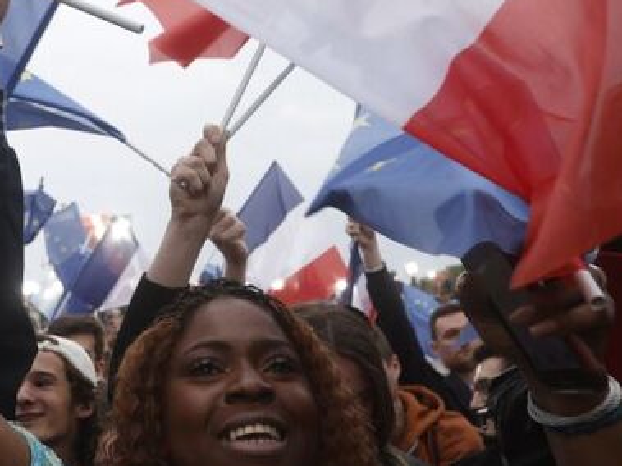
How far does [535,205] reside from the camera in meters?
1.49

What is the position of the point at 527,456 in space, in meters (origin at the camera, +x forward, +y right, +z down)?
(2.11, 0.40, 0.41)

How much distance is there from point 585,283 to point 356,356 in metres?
1.92

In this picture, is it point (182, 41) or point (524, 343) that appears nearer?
point (524, 343)

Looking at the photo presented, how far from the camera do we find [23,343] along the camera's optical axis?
5.79 ft

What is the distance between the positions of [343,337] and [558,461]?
180 cm

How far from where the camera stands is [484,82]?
63.5 inches

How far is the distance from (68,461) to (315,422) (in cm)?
170

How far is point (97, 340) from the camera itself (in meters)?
5.30

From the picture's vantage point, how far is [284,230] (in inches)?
320

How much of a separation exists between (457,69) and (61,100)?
433cm

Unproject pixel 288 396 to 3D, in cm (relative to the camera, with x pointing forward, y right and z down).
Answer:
(233, -5, 34)

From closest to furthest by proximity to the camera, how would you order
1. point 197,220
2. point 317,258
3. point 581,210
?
point 581,210 < point 197,220 < point 317,258

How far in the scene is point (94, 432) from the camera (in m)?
3.79

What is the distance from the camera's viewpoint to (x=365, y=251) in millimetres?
6108

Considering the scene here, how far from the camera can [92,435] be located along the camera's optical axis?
3792 millimetres

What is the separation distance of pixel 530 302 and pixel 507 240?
1.95 metres

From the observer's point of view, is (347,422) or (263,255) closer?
(347,422)

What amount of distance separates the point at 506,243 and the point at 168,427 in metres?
1.36

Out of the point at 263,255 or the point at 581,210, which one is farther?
the point at 263,255

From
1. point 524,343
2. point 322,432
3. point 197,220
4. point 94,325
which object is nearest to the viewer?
point 524,343

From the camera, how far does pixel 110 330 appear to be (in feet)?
24.0

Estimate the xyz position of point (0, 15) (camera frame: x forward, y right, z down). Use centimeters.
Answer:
(203, -60, -42)
